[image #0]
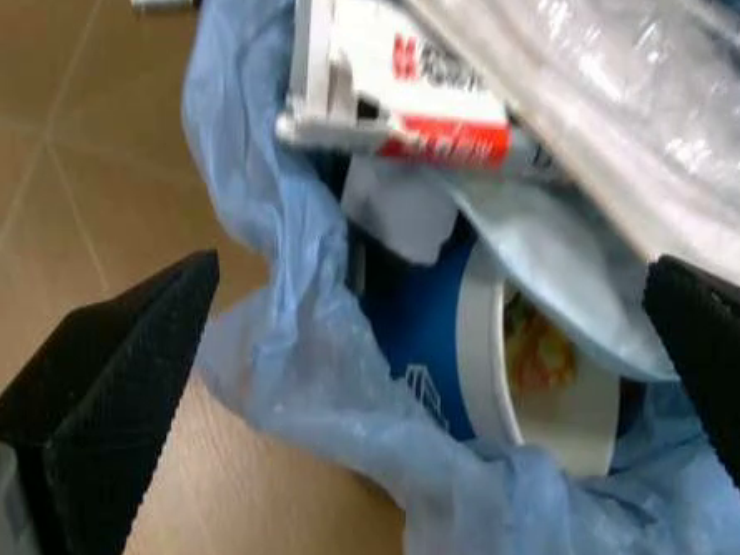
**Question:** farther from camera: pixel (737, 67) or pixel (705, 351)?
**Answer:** Pixel (737, 67).

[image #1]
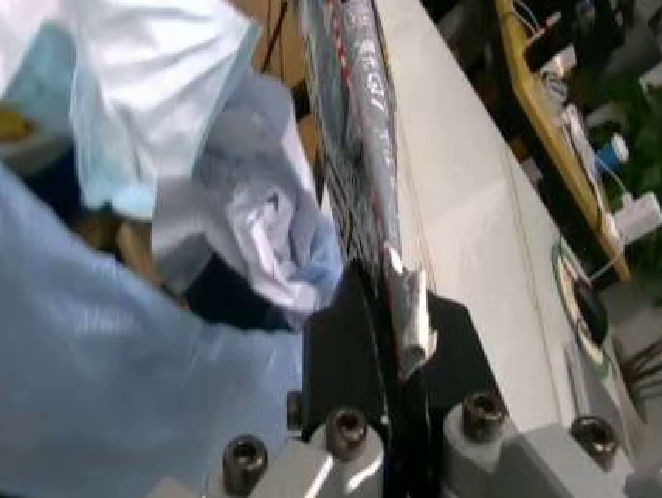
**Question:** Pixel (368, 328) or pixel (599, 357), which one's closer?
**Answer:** Pixel (368, 328).

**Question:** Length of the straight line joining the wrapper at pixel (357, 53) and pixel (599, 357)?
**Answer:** Approx. 39 in.

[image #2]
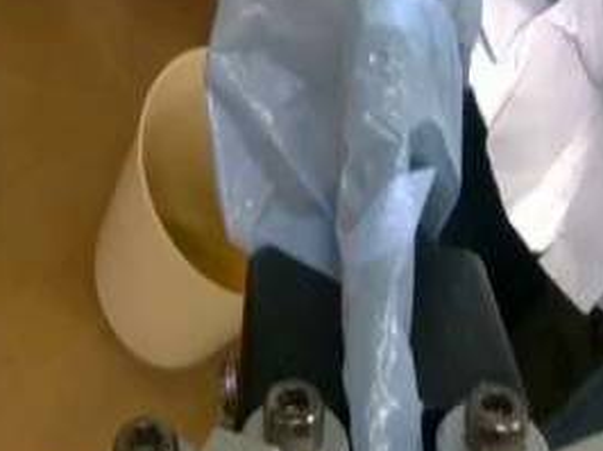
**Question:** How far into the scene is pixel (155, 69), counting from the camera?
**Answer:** Approx. 42 in.

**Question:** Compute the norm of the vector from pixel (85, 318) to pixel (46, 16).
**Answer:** Approx. 13 in.

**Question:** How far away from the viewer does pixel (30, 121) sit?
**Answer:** Approx. 37 in.

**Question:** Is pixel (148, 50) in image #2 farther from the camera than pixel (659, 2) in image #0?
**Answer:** Yes.

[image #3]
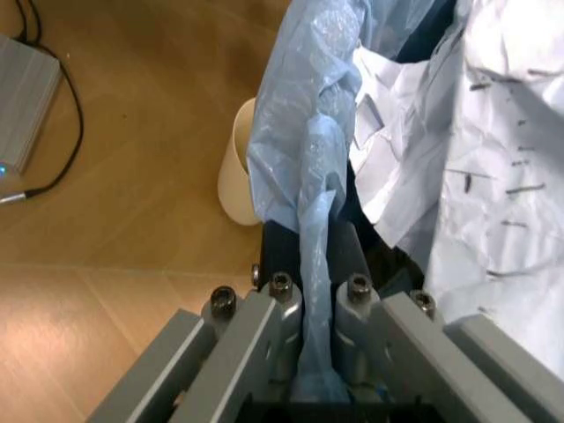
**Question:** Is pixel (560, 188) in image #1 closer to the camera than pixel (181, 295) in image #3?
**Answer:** No.

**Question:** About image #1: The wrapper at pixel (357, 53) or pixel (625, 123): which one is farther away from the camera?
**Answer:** Pixel (625, 123).

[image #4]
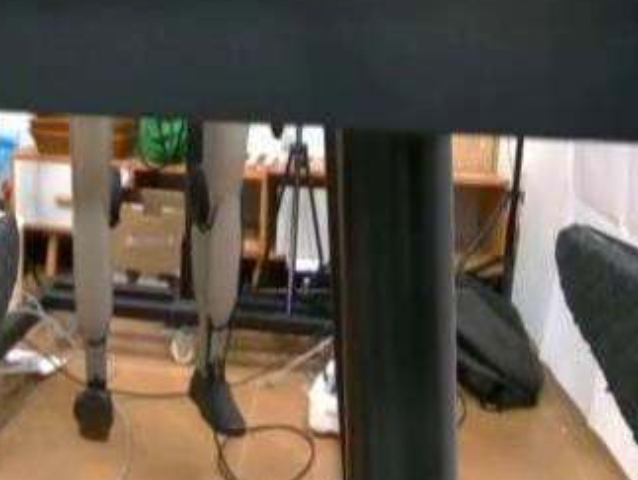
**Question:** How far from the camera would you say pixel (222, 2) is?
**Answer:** Approx. 7 in.

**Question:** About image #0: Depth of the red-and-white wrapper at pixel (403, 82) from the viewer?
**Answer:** Approx. 6 in.

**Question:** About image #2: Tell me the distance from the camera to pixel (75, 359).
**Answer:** Approx. 34 in.

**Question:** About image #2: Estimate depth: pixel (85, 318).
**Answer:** Approx. 35 in.

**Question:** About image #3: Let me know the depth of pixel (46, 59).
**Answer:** Approx. 29 in.

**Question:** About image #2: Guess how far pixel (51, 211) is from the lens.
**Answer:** Approx. 36 in.

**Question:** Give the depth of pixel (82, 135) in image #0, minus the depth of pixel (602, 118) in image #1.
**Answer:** -98 in.

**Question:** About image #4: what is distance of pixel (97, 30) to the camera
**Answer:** Approx. 7 in.

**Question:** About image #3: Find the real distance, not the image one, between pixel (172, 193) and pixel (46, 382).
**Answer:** Approx. 17 in.

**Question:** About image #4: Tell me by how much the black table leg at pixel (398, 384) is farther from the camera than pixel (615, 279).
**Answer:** Approx. 6 in.

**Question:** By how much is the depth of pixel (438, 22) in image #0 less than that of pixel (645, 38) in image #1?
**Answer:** 113 in.

